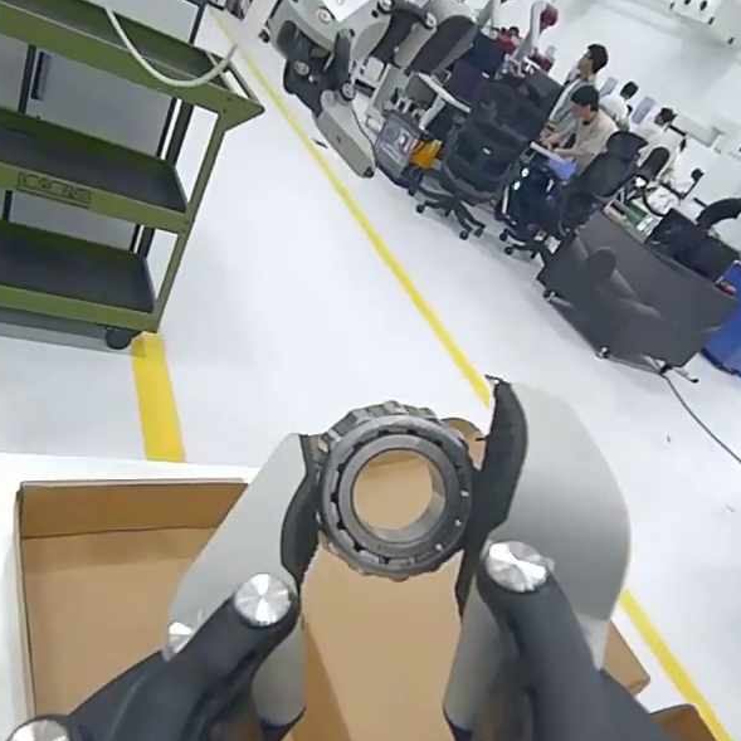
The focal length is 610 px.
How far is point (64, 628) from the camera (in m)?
0.495
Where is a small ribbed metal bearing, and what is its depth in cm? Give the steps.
Location: (374, 432)
Endpoints: (394, 403), (397, 577)
Apparent size = √((397 − 394)² + (577 − 403)²) = 174 px
True size ≈ 3.6 cm
Distance = focal length × true size / apparent size = 610 × 3.6 / 174 = 12.6 cm
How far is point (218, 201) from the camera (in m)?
2.634
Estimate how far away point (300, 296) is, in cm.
234.3
